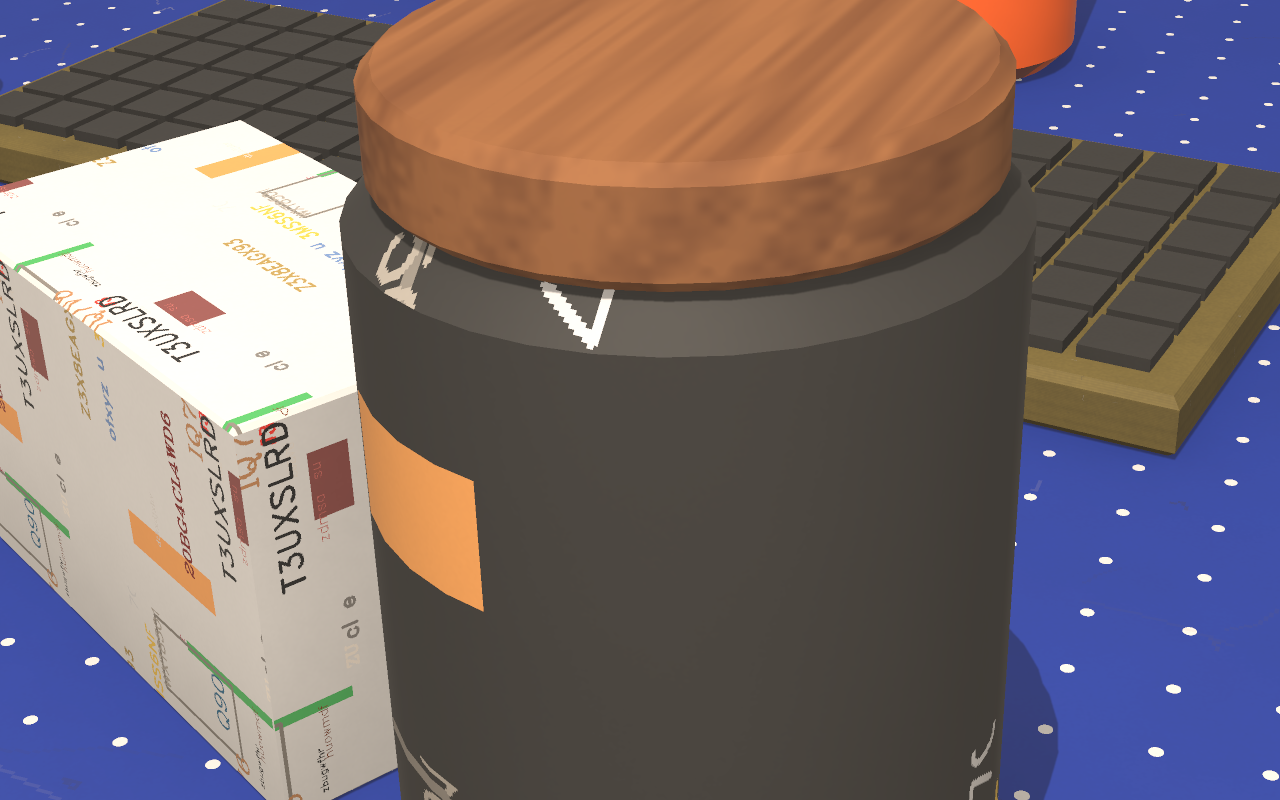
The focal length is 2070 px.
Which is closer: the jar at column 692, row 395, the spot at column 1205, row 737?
The jar at column 692, row 395.
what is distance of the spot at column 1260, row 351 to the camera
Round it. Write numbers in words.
Forty-seven centimetres.
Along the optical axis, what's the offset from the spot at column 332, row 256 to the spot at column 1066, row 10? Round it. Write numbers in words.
Twenty-seven centimetres.
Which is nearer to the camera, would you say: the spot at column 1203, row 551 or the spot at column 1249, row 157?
The spot at column 1203, row 551.
